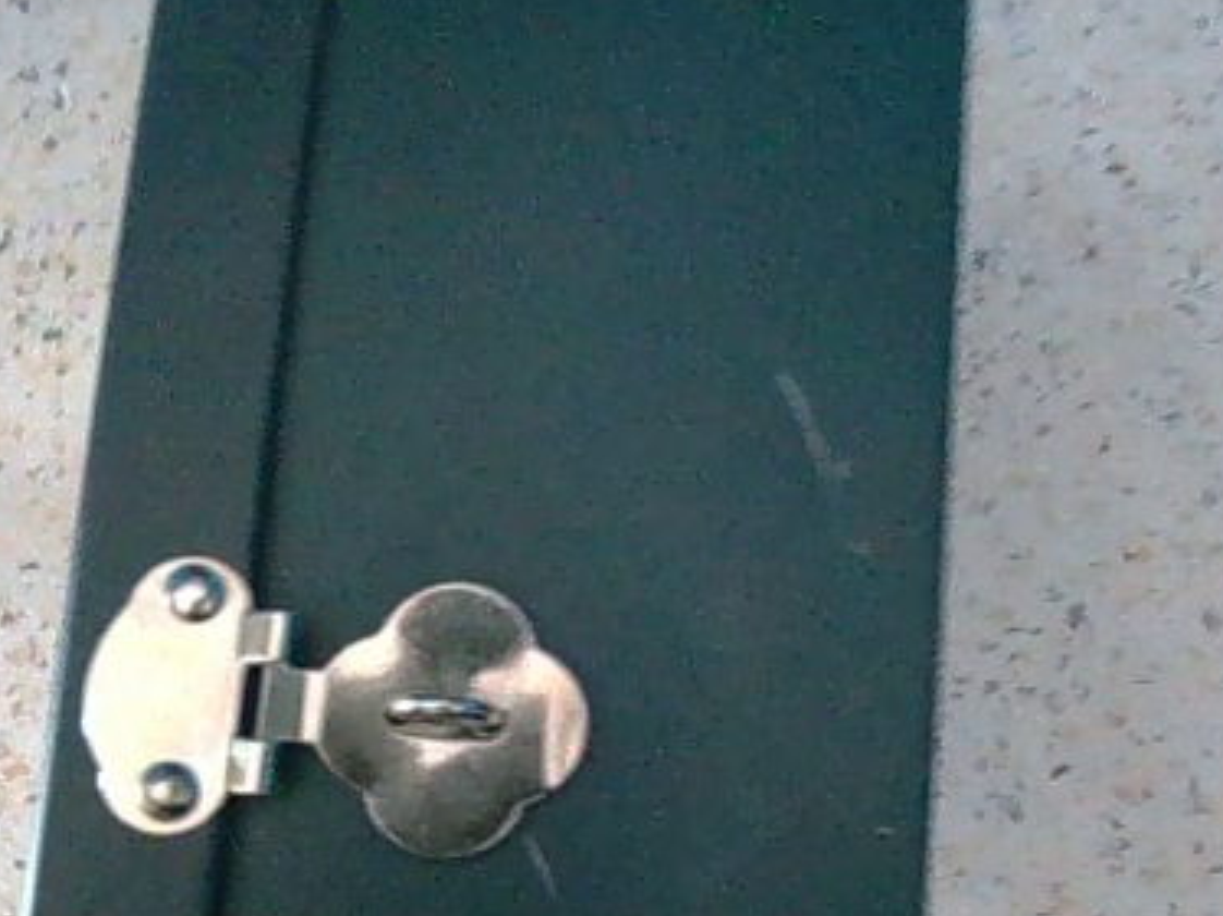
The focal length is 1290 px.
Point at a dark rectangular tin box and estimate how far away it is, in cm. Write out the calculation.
Position in the image: (626, 322)
Endpoints: (70, 610), (935, 658)
Apparent size = √((935 - 70)² + (658 - 610)²) = 866 px
Actual size ≈ 7.4 cm
Distance from the camera = focal length × actual size / apparent size = 1290 × 7.4 / 866 = 11.0 cm
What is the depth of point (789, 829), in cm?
11.0
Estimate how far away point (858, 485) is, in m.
0.12
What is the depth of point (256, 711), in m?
0.11
